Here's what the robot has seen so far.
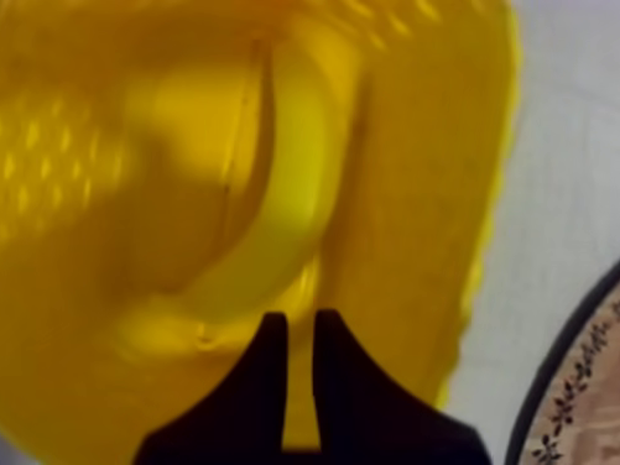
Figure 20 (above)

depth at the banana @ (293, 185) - 24 centimetres
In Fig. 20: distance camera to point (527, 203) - 27 centimetres
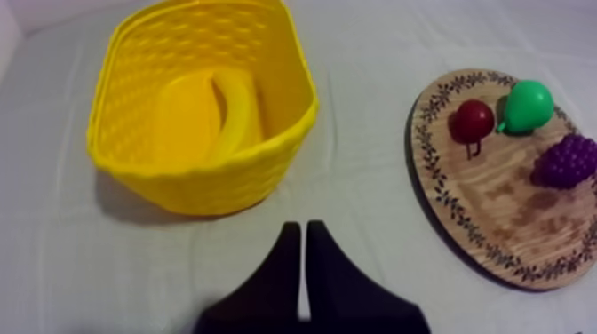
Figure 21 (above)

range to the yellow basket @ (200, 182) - 25 centimetres
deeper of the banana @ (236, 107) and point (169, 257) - the banana @ (236, 107)
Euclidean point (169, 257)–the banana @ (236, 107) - 18 centimetres
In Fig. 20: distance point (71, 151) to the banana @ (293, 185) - 11 centimetres
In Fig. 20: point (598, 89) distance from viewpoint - 26 centimetres
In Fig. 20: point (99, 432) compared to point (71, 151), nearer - point (99, 432)
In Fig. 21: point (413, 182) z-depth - 37 centimetres
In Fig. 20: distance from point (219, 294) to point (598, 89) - 27 centimetres
